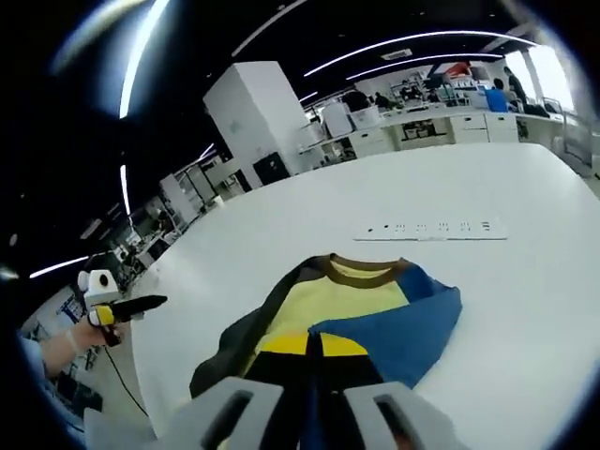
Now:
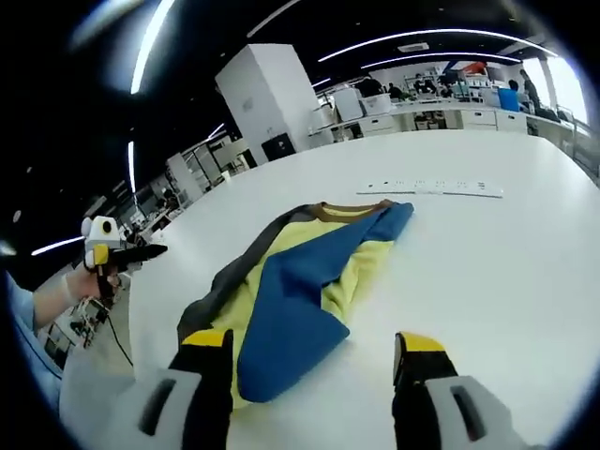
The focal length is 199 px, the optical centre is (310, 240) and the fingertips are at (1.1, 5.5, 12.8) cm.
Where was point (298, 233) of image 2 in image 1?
[308, 295]
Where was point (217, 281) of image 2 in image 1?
[226, 342]
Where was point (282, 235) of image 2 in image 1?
[291, 297]
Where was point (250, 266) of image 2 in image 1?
[260, 334]
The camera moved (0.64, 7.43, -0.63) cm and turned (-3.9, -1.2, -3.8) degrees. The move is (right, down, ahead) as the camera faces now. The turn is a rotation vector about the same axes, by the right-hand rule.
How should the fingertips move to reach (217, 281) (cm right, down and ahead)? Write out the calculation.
In image 1: (226, 342)
Lens distortion: too large to triangulate
Depth by eye ≈ 30.5 cm
Right of the camera ≈ -15.6 cm
Down from the camera ≈ 6.9 cm
From the fingertips = (right, down, depth) - fingertips = (-15.6, 6.9, 30.5) - (1.1, 5.5, 12.8) = (-16.7, 1.4, 17.7) cm
Would closing now pinch that exact spot? no
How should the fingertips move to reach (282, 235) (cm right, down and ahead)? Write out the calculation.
In image 1: (291, 297)
Lens distortion: small
With the camera's turn undone = (291, 297) rotated by (3.9, 1.2, 3.8) degrees = (292, 281)
Parallax in y = 281 - 235 = 46 px
Pixels from centre = 281 - 240 = 41 px
Depth = (focal length × move down - pixels from centre × move ahead) / parallax = (199 × 7.43 - 41 × (-0.63)) / 46 = (1478.57 - (-25.83)) / 46 = 1504.4 / 46 = 32.7 cm
Right of the camera = (x - centre x) × depth / focal length = (282 - 310) × 32.7 / 199 = -4.6 cm
Down from the camera = (y - centre y) × depth / focal length = (235 - 240) × 32.7 / 199 = -0.8 cm
From the fingertips = (right, down, depth) - fingertips = (-4.6, -0.8, 32.7) - (1.1, 5.5, 12.8) = (-5.7, -6.3, 19.9) cm
Would closing now pinch that exact spot? no
